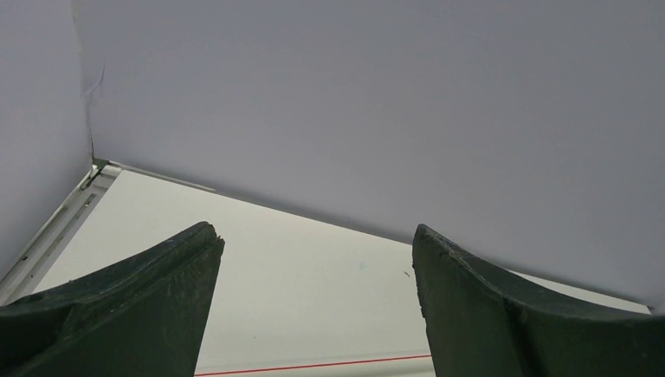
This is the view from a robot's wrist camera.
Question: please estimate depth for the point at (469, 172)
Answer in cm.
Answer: About 61.1 cm

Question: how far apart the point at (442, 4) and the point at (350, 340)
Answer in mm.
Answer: About 458 mm

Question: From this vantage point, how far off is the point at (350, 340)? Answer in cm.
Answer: About 54.1 cm

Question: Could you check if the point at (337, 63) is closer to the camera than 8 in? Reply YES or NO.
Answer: NO

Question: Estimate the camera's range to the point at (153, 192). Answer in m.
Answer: About 0.614 m

